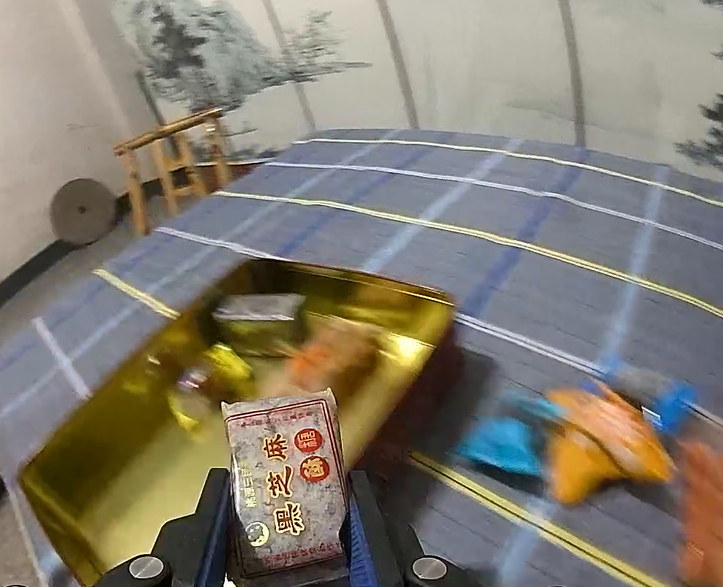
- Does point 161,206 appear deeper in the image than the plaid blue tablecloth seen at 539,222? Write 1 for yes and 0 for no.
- 1
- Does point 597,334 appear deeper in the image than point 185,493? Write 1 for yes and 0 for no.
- 1
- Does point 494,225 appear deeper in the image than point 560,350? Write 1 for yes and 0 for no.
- 1
